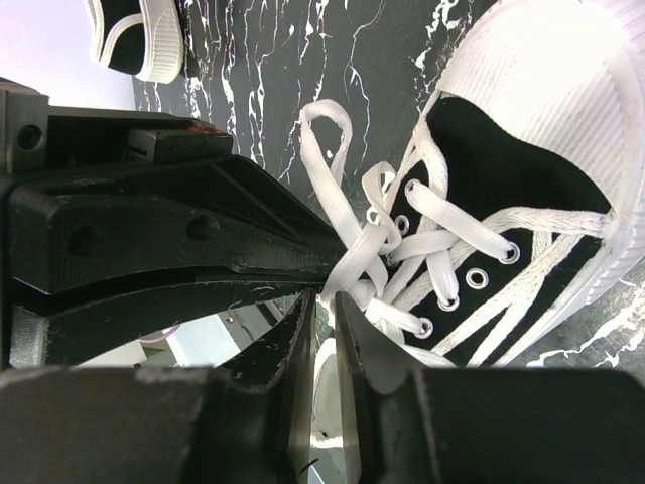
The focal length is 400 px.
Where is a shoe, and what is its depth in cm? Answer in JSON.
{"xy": [137, 39], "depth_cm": 39.5}
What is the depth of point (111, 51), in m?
0.39
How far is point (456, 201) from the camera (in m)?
0.15
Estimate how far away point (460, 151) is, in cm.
15.3
